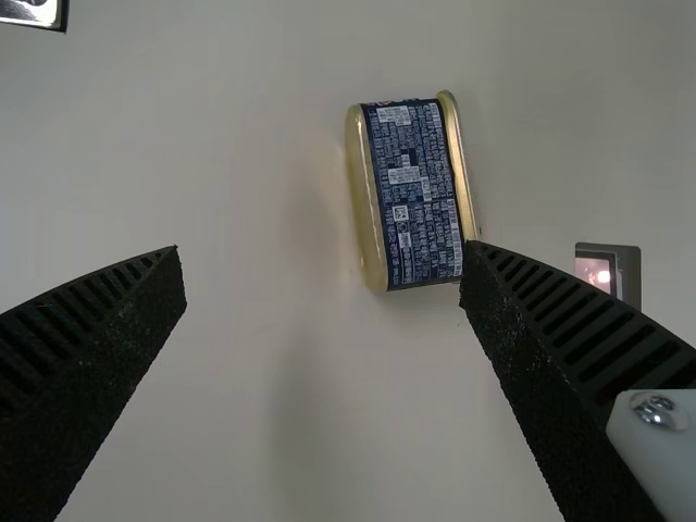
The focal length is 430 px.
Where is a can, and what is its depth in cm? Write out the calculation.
Location: (413, 195)
Edges: (396, 101), (425, 285)
Span in pixels = sqrt((425 - 396)**2 + (285 - 101)**2) = 186 px
Physical span ~ 9.3 cm
Distance from the camera = focal length * physical span / span in pixels = 430 * 9.3 / 186 = 21.5 cm
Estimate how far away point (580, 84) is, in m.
0.291
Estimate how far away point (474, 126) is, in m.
0.274
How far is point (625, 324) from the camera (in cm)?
7.9
